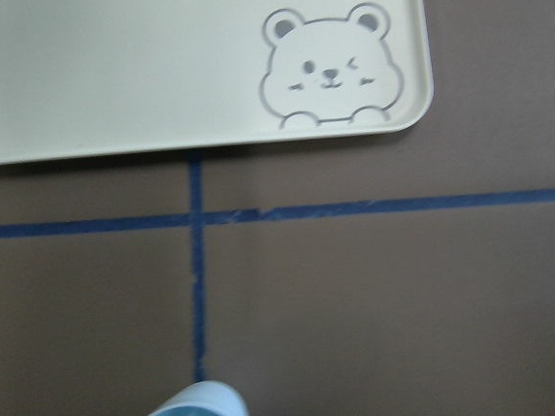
Camera distance of the surface at 433,9 in mm? Number only.
Answer:
362
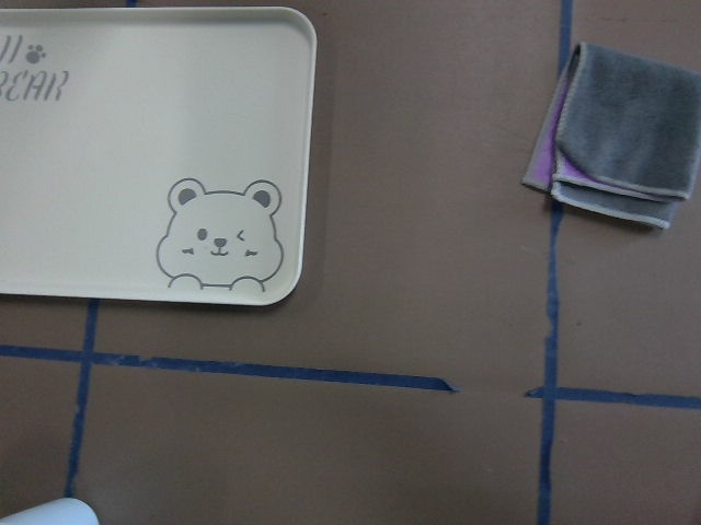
Camera distance of the surface at 509,267 in mm? Number only.
Answer:
425
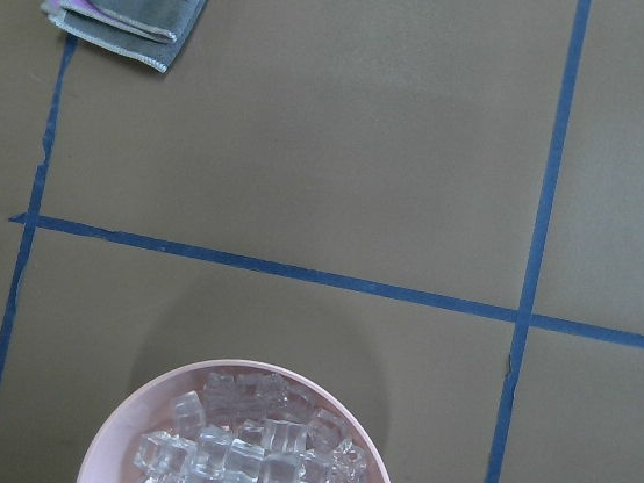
Camera distance of the surface at 364,203 in mm? Number only.
Answer:
429
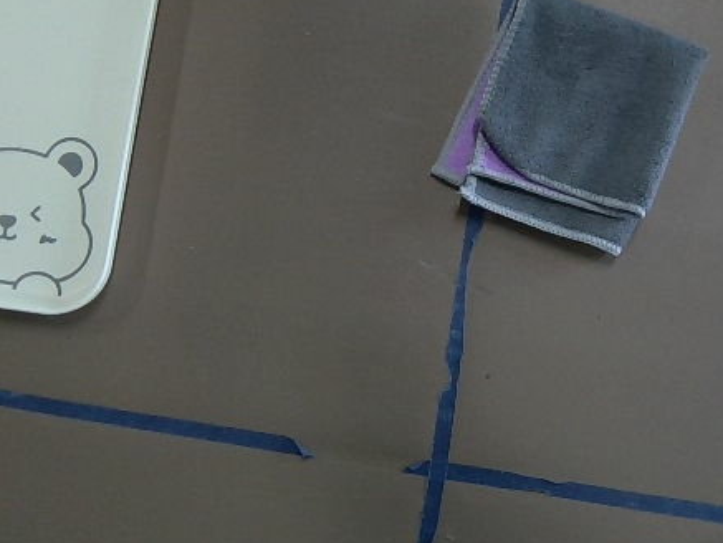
Camera distance of the surface at 518,313 in mm? Number only.
Answer:
446
